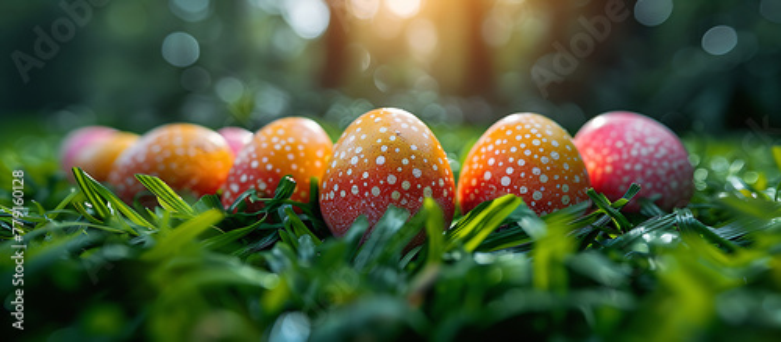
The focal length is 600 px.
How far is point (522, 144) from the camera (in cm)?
23.0
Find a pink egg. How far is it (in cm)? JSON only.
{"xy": [636, 160], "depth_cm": 25.7}
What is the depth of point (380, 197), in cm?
21.1
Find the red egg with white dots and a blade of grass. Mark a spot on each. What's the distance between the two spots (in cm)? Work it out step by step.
Red egg with white dots: pixel (385, 171), depth ≈ 21.2 cm
Blade of grass: pixel (166, 195), depth ≈ 22.2 cm
Offset across the image ≈ 8.1 cm
Depth offset = 22.2 − 21.2 = 1.0 cm
Straight-line distance = √(offset across the image² + depth offset²) = √(8.1² + 1.0²) = 8.2 cm
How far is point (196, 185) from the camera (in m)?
0.271
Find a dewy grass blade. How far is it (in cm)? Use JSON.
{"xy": [108, 197], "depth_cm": 22.0}
